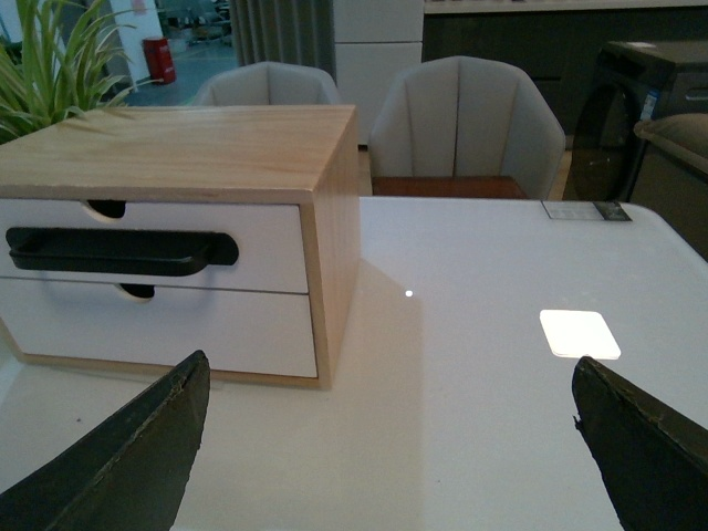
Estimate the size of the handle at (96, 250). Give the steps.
True size ≈ 18.5 cm
Edge pixels: (10, 248), (238, 255)
Size in pixels = √((238 − 10)² + (255 − 248)²) = 228 px
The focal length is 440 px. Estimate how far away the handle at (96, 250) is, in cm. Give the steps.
Distance = focal length × true size / size in pixels = 440 × 18.5 / 228 = 35.7 cm
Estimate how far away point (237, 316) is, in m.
0.39
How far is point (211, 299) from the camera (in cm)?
37.7
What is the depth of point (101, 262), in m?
0.33
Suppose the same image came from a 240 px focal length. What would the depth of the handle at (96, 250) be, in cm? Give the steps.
Distance = focal length × true size / size in pixels = 240 × 18.5 / 228 = 19.5 cm
